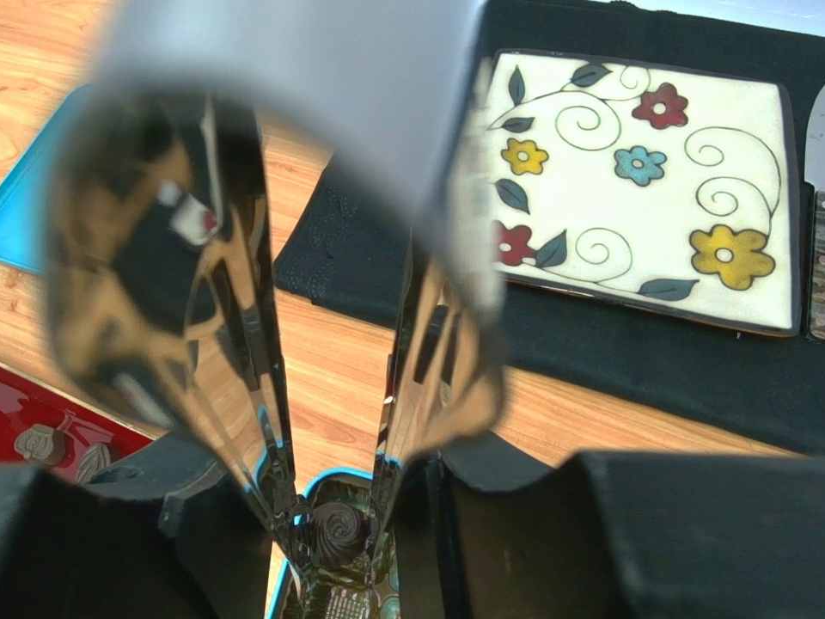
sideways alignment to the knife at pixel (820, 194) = right: 32.9 cm
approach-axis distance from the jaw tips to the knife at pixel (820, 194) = 21.4 cm
